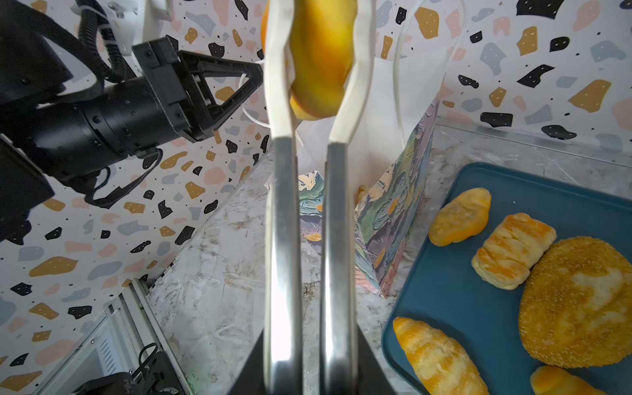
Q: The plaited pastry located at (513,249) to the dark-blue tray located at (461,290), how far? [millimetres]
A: 89 mm
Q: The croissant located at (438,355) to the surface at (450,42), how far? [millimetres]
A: 506 mm
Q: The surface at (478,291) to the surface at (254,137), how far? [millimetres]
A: 636 mm
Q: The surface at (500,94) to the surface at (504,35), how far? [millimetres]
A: 107 mm
